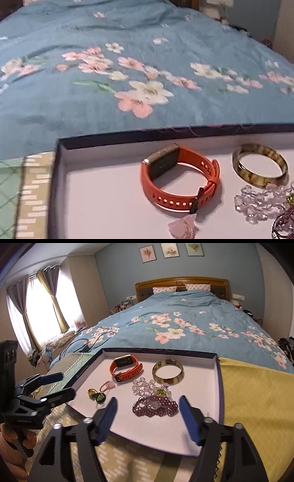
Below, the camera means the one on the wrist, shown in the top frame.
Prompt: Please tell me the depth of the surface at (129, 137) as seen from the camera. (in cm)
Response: 25.5 centimetres.

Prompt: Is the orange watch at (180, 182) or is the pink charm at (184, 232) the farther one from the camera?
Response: The orange watch is more distant.

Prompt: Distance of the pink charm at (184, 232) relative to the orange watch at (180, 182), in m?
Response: They're about 0.060 metres apart.

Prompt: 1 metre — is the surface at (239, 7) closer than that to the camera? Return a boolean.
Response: false

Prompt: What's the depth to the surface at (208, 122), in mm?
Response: It's about 477 millimetres away.

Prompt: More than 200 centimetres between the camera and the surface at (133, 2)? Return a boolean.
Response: false

